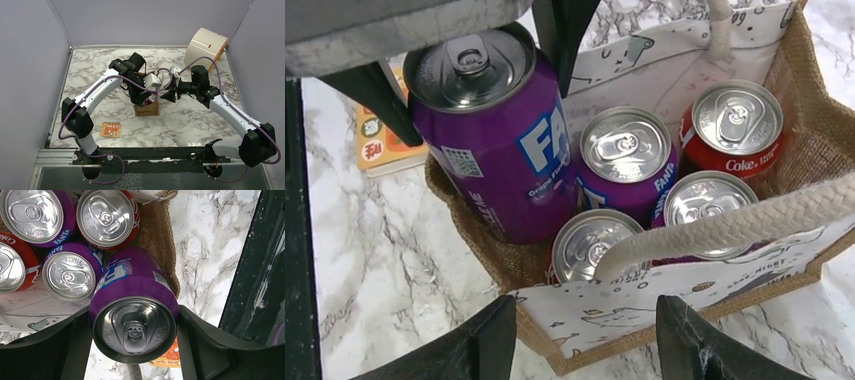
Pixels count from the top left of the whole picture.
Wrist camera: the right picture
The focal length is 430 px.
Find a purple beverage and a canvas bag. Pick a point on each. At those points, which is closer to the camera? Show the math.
Purple beverage: at (501, 151), depth ≈ 17.8 cm
Canvas bag: at (822, 128), depth ≈ 23.2 cm
Comparison: 17.8 < 23.2
Answer: purple beverage
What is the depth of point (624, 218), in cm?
23.9
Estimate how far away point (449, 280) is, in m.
0.354
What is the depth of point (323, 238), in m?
0.374
